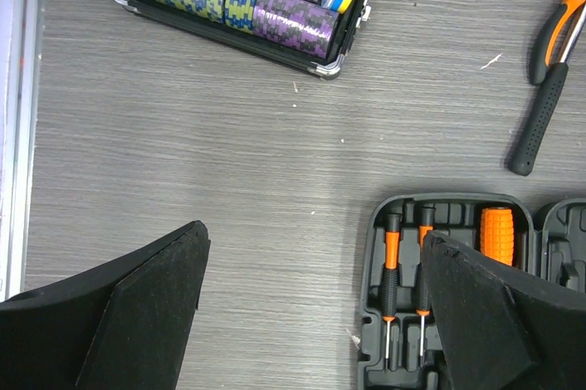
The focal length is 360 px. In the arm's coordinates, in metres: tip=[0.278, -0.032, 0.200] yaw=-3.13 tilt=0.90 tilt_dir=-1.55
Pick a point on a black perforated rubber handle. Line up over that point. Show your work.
Black perforated rubber handle: at (545, 101)
Spot straight below the gripper: (318, 217)
Offset right in the image ~ 0.207 m
Offset up in the image ~ 0.107 m
Image right, in the arm's axes = (cos(yaw), sin(yaw)) = (cos(-3.13), sin(-3.13)) = (-1.000, -0.012)
Image up, in the arm's axes = (-sin(yaw), cos(yaw)) = (0.012, -1.000)
Move = offset right * image right + offset up * image up = 0.207 * (-1.000, -0.012) + 0.107 * (0.012, -1.000) = (-0.206, -0.109) m
New position = tip + move = (0.278, -0.032) + (-0.206, -0.109) = (0.072, -0.141) m
Distance to move = sqrt((-0.206)**2 + (-0.109)**2) = 0.233 m
Lined up before the move (within 0.02 m)? 0.233 >= 0.02, so no
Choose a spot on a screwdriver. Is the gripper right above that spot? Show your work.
Screwdriver: at (388, 282)
Spot straight below the gripper: (318, 217)
Offset right in the image ~ 0.062 m
Offset up in the image ~ -0.056 m
Image right, in the arm's axes = (cos(yaw), sin(yaw)) = (cos(-3.13), sin(-3.13)) = (-1.000, -0.012)
Image up, in the arm's axes = (-sin(yaw), cos(yaw)) = (0.012, -1.000)
Move = offset right * image right + offset up * image up = 0.062 * (-1.000, -0.012) + (-0.056) * (0.012, -1.000) = (-0.063, 0.055) m
New position = tip + move = (0.278, -0.032) + (-0.063, 0.055) = (0.215, 0.023) m
Distance to move = sqrt((-0.063)**2 + 0.055**2) = 0.084 m
Lined up (within 0.02 m)? 0.084 >= 0.02, so no
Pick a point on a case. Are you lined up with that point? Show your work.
Case: at (567, 240)
Spot straight below the gripper: (318, 217)
Offset right in the image ~ 0.228 m
Offset up in the image ~ -0.020 m
Image right, in the arm's axes = (cos(yaw), sin(yaw)) = (cos(-3.13), sin(-3.13)) = (-1.000, -0.012)
Image up, in the arm's axes = (-sin(yaw), cos(yaw)) = (0.012, -1.000)
Move = offset right * image right + offset up * image up = 0.228 * (-1.000, -0.012) + (-0.020) * (0.012, -1.000) = (-0.228, 0.017) m
New position = tip + move = (0.278, -0.032) + (-0.228, 0.017) = (0.050, -0.015) m
Distance to move = sqrt((-0.228)**2 + 0.017**2) = 0.229 m
Lined up (within 0.02 m)? 0.229 >= 0.02, so no
